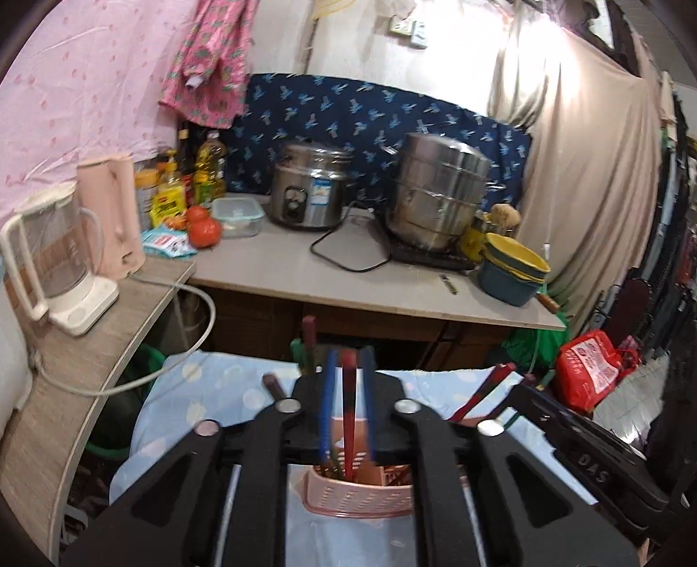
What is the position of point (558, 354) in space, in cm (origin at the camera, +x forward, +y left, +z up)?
(78.4, -81.3, -27.5)

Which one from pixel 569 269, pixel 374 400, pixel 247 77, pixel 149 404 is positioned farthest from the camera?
pixel 569 269

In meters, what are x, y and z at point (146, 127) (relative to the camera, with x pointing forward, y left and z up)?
(0.595, 0.674, 0.521)

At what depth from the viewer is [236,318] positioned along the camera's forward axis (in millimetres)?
721

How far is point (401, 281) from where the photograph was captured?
678mm

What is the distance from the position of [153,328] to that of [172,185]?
0.388 metres

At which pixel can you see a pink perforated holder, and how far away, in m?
(357,499), 0.187 m

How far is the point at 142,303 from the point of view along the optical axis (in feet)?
1.223

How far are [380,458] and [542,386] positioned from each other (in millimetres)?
250

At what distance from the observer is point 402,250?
0.746m

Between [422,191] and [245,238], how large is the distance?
49.8 centimetres

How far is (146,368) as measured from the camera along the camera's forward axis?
1.680ft

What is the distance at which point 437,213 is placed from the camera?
685mm

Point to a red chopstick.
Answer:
(348,437)

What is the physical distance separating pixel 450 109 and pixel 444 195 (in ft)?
1.624

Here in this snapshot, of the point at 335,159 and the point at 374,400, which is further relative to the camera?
the point at 335,159

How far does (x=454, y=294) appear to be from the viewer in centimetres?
67.3

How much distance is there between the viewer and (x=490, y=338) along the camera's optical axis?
2.689ft

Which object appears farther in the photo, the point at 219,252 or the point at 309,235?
the point at 309,235
